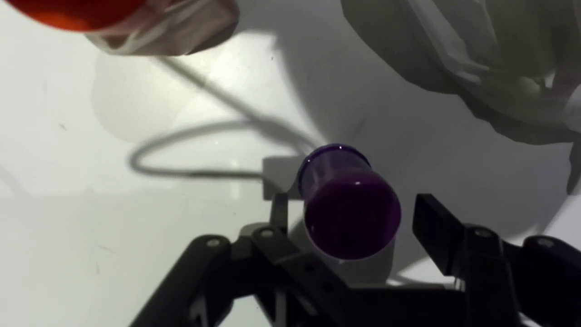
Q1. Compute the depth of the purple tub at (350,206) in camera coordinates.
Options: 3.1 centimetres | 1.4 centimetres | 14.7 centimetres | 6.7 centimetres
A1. 14.7 centimetres

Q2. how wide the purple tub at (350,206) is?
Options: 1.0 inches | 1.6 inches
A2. 1.6 inches

